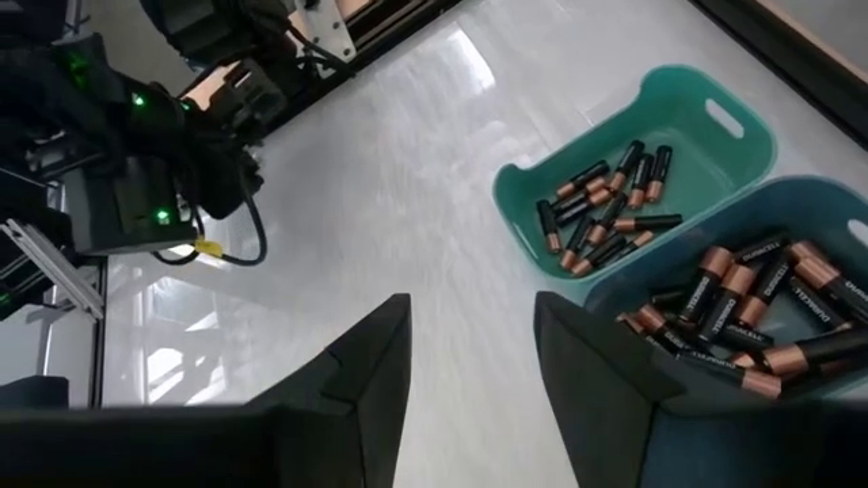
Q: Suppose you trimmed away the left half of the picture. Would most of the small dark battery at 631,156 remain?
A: Yes.
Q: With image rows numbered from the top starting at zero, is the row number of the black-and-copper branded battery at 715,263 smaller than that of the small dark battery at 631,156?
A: No.
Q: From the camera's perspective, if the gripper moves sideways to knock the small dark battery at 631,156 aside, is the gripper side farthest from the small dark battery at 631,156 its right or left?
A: Left.
